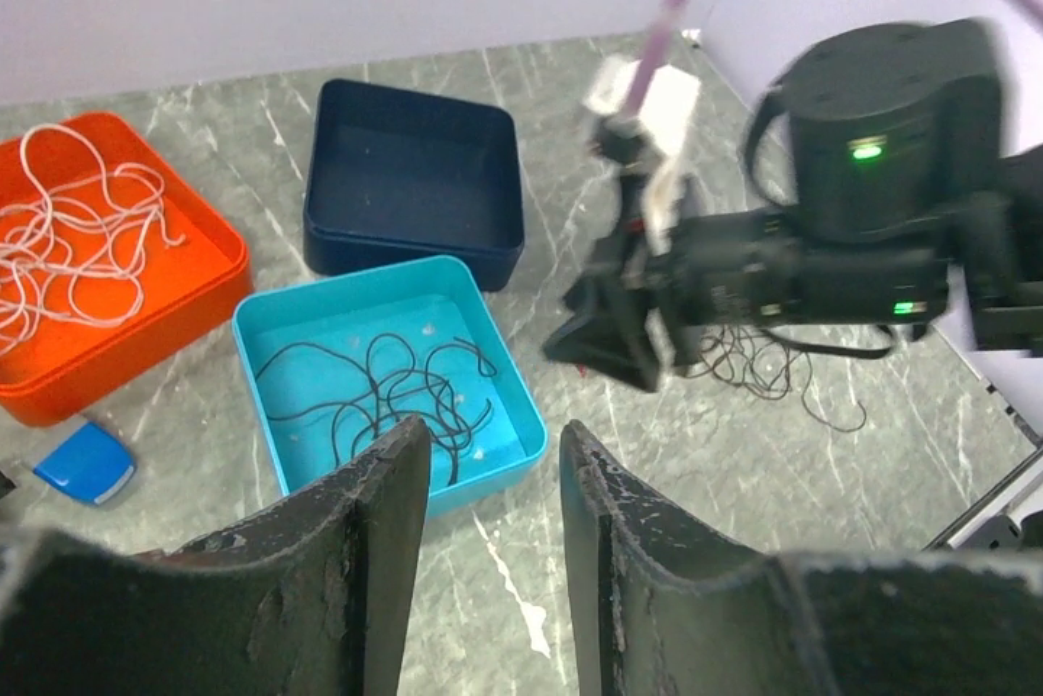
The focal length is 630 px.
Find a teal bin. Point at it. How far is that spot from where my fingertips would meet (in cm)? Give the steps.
Where the fingertips would meet: pixel (494, 425), depth ~ 14.9 cm
Teal bin: pixel (339, 334), depth ~ 50.8 cm
Ahead = object depth - fingertip depth = 50.8 - 14.9 = 35.9 cm
Right of the fingertips ~ -14.0 cm
Down from the fingertips ~ -3.2 cm
Distance = sqrt(ahead**2 + right**2 + down**2) = sqrt(35.9**2 + (-14.0)**2 + (-3.2)**2) = 38.7 cm
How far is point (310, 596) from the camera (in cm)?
6.4
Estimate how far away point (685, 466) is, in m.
0.542
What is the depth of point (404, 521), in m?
0.114
